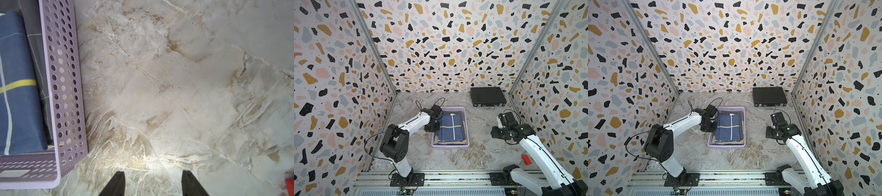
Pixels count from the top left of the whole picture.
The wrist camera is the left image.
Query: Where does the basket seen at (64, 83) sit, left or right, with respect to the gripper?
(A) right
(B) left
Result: B
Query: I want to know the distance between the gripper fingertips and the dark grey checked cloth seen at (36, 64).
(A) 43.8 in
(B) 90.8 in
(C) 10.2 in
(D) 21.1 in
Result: C
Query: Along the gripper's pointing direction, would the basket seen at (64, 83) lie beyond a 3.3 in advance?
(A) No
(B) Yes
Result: B
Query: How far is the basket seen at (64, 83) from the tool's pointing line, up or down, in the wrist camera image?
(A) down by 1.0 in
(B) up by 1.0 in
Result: B
